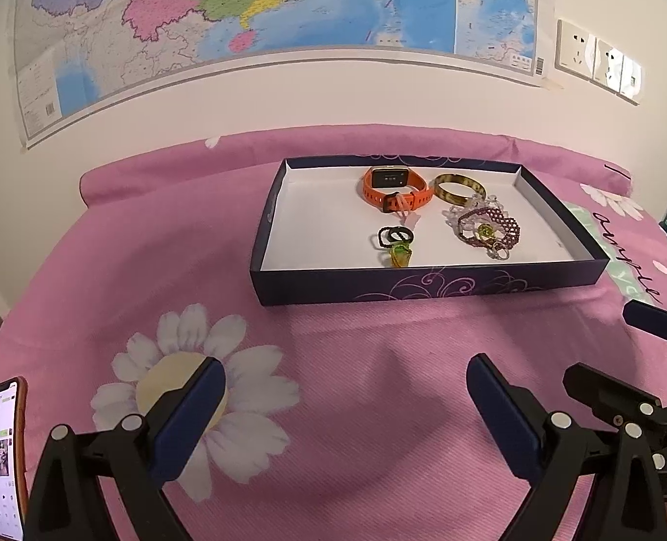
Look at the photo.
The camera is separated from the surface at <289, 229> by 265 millimetres.
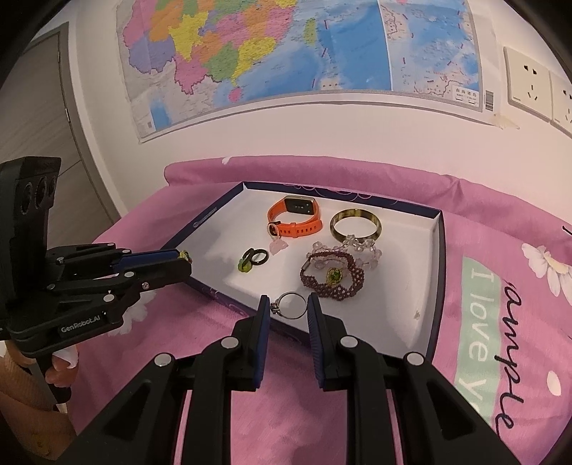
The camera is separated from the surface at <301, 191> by 299 millimetres.
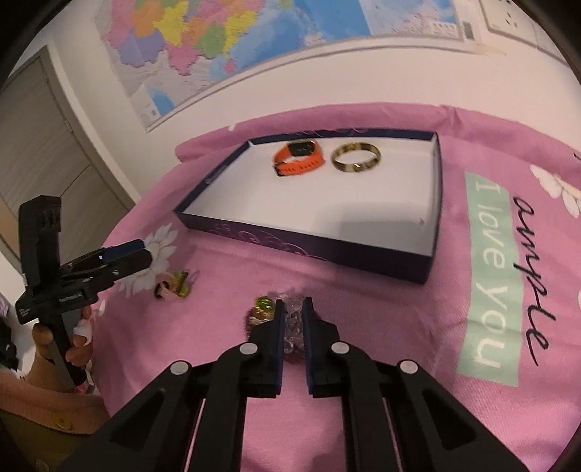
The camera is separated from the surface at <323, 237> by 149 millimetres.
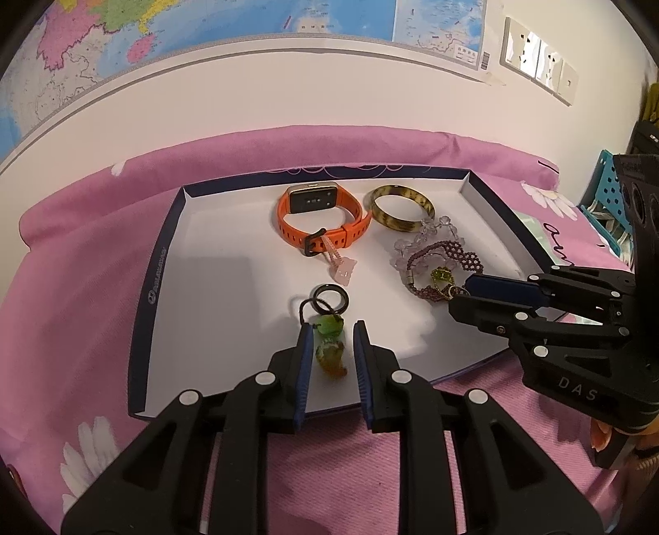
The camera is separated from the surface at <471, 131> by 299 millimetres.
